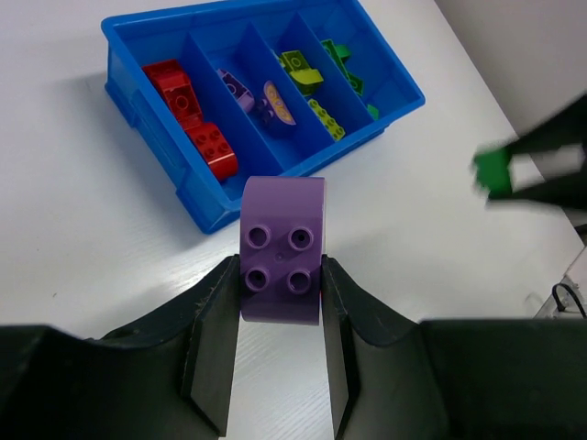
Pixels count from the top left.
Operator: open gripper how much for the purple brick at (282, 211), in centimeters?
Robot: 3.1 centimetres
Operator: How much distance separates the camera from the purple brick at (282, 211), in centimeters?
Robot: 13.6 centimetres
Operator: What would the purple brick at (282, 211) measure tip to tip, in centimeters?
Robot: 5.7 centimetres
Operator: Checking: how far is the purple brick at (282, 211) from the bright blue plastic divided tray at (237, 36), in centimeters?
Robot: 36.0 centimetres
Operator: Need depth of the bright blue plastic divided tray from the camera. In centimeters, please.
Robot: 41.9 centimetres
